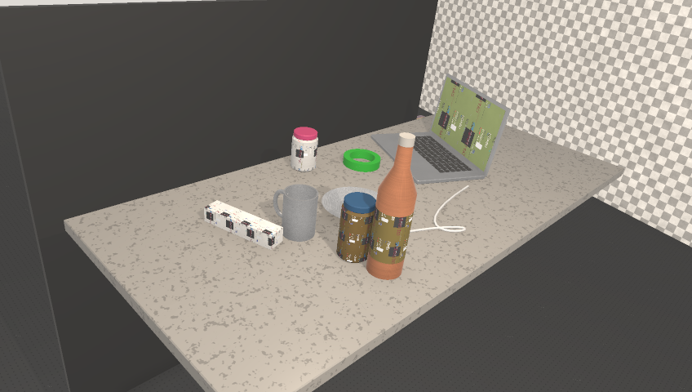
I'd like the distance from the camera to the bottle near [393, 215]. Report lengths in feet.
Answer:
3.2 feet
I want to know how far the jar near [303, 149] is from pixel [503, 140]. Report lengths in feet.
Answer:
2.6 feet
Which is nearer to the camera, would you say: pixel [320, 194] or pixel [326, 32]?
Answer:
Pixel [320, 194]
